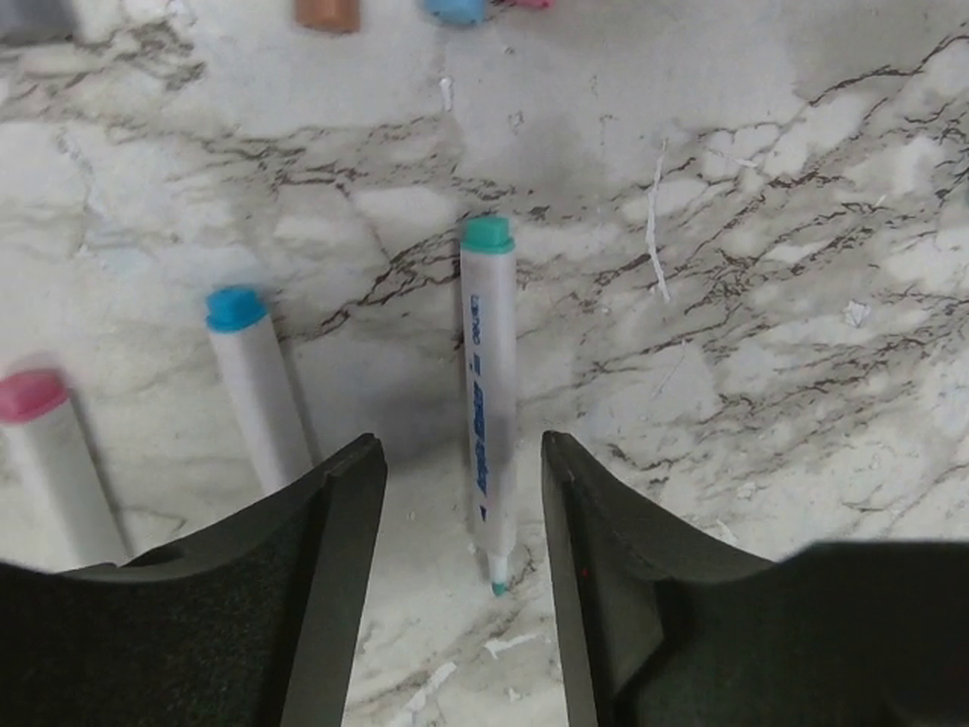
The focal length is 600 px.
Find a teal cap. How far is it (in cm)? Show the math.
Position in the image: (486, 234)
Opposite edges: (465, 235), (509, 235)
Size in pixels = 509 − 465 = 44 px
Actual size ≈ 1.0 cm
Depth = focal length × actual size ÷ size in pixels = 600 × 1.0 ÷ 44 = 13.6 cm
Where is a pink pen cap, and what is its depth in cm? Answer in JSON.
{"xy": [35, 393], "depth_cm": 12.1}
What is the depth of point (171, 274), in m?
0.125
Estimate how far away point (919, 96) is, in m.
0.166
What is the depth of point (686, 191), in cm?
15.5
